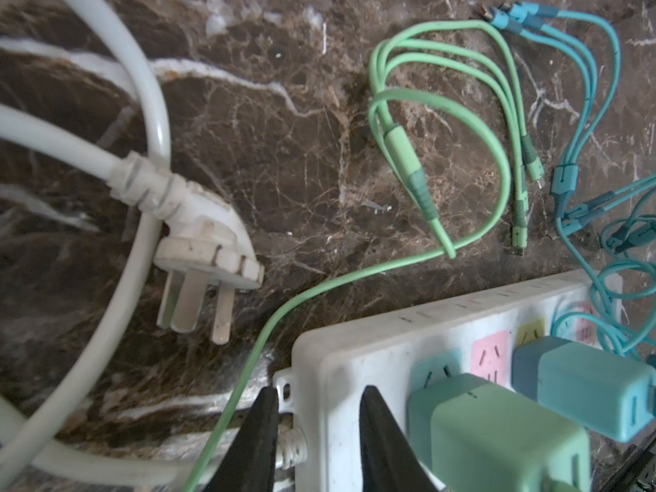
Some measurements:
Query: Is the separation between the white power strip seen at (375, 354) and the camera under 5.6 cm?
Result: No.
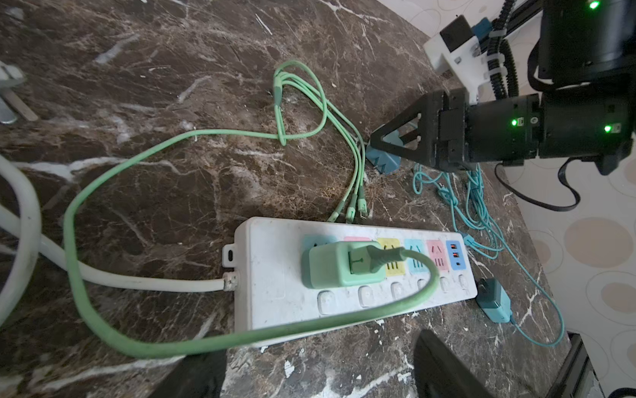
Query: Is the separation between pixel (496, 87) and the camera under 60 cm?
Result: Yes.
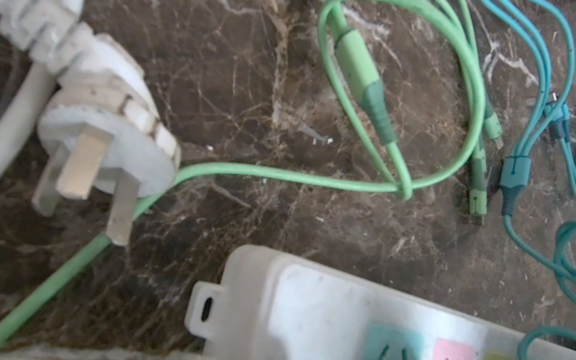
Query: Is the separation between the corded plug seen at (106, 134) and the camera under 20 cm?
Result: Yes.
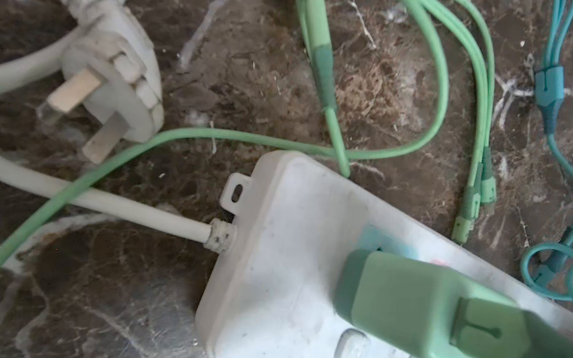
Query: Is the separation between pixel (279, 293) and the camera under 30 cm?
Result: Yes.
